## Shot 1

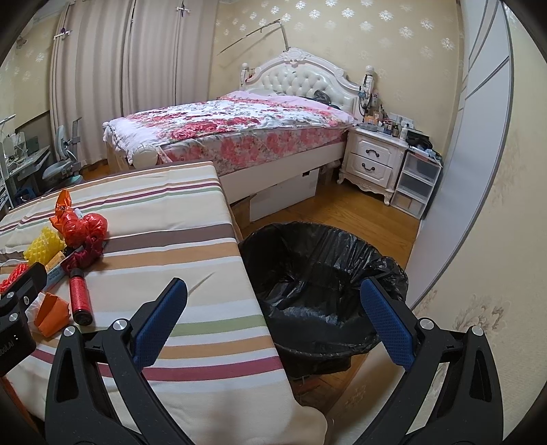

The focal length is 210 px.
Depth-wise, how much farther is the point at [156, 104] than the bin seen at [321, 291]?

Approximately 1913 mm.

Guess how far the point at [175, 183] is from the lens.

Roughly 359 mm.

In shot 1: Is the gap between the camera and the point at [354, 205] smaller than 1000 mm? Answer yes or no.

No.

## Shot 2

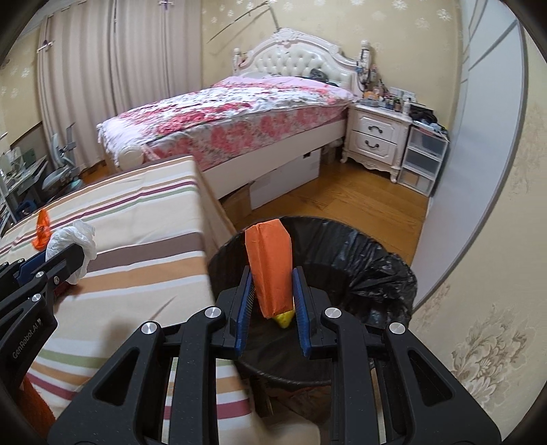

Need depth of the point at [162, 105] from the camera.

Maybe 1176 mm.

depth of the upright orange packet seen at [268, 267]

It's about 111 mm away.

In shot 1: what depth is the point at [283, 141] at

Around 1111 mm.

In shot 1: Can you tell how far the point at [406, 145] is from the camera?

Looks like 1372 mm.

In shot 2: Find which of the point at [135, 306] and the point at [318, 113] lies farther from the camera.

Farther: the point at [318, 113]

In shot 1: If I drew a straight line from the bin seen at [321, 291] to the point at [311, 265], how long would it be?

About 54 mm, straight-line.

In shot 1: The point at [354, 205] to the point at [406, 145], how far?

~674 mm

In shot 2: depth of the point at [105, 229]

The point at [105, 229] sits about 232 mm away.

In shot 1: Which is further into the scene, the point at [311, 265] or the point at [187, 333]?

The point at [311, 265], it's more distant.

